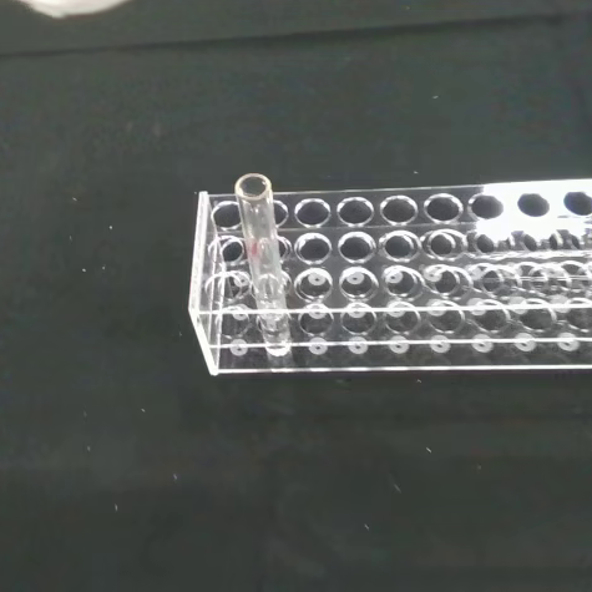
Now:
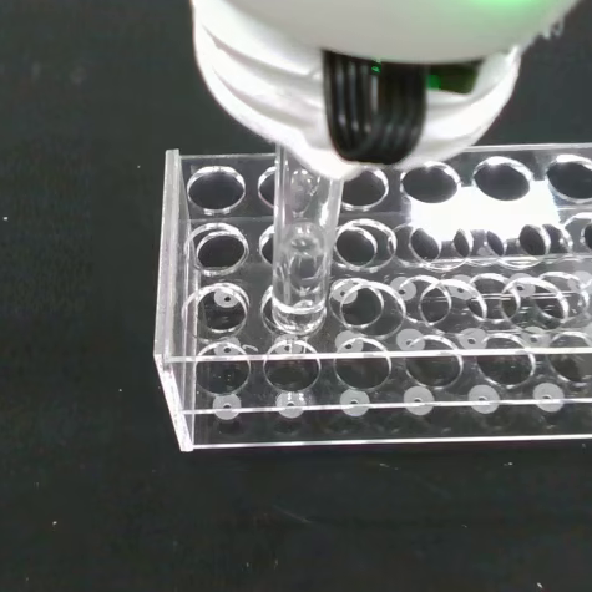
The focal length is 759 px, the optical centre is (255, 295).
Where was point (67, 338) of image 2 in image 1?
[149, 303]
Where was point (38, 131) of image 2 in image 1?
[130, 169]
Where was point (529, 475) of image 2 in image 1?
[426, 389]
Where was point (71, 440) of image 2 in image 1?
[151, 363]
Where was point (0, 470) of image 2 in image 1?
[110, 378]
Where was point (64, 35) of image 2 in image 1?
[148, 100]
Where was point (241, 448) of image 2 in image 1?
[249, 372]
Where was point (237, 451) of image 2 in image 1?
[250, 372]
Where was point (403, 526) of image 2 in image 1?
[346, 416]
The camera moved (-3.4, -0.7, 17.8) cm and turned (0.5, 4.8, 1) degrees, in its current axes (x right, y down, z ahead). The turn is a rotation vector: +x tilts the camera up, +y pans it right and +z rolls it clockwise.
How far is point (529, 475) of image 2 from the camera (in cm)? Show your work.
Match in image 1: (426, 389)
Lens distortion: small
With the camera's turn undone = (426, 389) rotated by (-0.5, -4.8, -1) degrees = (362, 392)
Disparity in x = 362 - 529 = -167 px
Pixels from centre = 362 - 255 = 107 px
Depth = (focal length * move right - pixels from centre * move ahead) / disparity = (759 * (-3.4) - 107 * 17.8) / (-167) = (-2580.6 - 1904.6) / (-167) = -4485.2 / (-167) = 26.9 cm
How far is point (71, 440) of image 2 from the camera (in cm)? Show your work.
Match in image 1: (151, 363)
Lens distortion: small
With the camera's turn undone = (151, 363) rotated by (-0.5, -4.8, -1) degrees = (86, 373)
Disparity in y = 373 - 440 = -67 px
Pixels from centre = 373 - 295 = 78 px
Depth = (focal length * move down - pixels from centre * move ahead) / disparity = (759 * (-0.7) - 78 * 17.8) / (-67) = (-531.3 - 1388.4) / (-67) = -1919.7 / (-67) = 28.7 cm
